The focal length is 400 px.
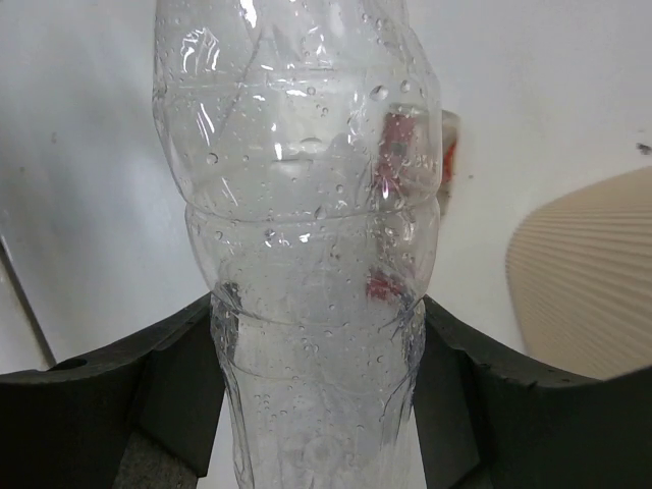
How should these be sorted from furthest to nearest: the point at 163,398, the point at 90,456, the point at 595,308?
the point at 595,308, the point at 163,398, the point at 90,456

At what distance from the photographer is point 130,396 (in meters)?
0.07

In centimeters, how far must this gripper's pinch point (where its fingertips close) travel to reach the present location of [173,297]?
24.5

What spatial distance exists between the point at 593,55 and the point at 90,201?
0.43 meters

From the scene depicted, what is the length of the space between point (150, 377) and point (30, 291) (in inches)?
14.26

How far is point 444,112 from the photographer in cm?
32.6

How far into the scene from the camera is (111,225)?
34.4 centimetres

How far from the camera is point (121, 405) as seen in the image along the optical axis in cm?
6.8

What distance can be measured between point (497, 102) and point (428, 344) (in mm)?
280

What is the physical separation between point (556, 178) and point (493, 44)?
0.398ft

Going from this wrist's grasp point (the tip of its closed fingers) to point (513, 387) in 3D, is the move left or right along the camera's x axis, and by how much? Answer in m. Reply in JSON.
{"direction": "right", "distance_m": 0.031}

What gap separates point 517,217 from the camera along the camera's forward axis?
0.34 metres

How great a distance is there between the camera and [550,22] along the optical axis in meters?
0.32

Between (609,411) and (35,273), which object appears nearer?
(609,411)

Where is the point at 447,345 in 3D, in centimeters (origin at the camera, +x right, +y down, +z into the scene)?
(2.5, 2.3, 8.9)

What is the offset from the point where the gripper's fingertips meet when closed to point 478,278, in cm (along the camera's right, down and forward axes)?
(12.9, 1.3, 19.3)

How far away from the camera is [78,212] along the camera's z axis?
1.125 ft

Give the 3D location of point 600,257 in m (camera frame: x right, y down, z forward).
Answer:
(0.145, 0.009, 0.217)

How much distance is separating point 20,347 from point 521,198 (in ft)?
1.50

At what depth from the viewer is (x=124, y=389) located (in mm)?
69

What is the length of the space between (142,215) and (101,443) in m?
0.31

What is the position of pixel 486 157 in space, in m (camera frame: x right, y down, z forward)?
(0.125, -0.070, 0.330)

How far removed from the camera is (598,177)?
328 mm

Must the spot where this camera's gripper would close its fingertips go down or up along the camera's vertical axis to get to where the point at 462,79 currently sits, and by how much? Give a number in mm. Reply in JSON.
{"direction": "up", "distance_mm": 150}

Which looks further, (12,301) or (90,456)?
(12,301)

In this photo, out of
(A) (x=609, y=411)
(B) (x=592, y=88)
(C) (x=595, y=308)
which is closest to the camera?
(A) (x=609, y=411)

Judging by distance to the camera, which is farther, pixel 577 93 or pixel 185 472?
pixel 577 93
